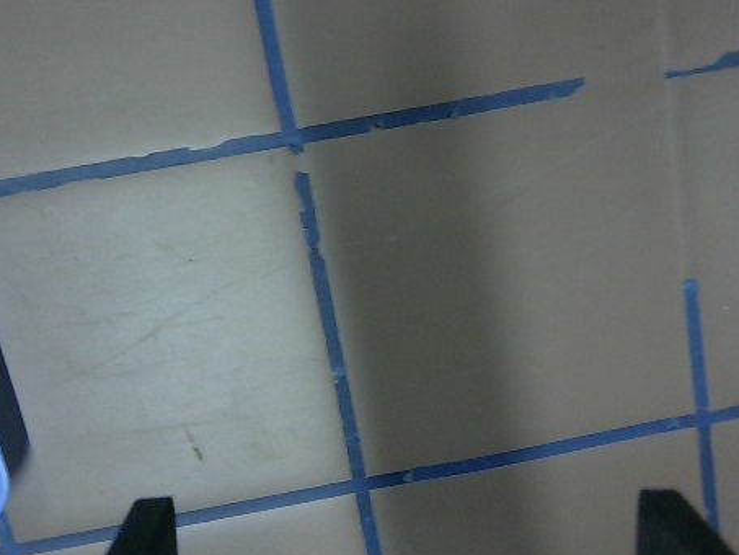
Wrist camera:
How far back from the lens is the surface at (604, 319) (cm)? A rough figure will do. Its depth is about 51 cm.
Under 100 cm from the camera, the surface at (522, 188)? yes
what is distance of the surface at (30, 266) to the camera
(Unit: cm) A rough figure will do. 46 cm from the camera.
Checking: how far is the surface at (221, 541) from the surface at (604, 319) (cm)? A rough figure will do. ~30 cm
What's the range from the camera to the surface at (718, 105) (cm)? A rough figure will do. The surface at (718, 105) sits about 48 cm away.
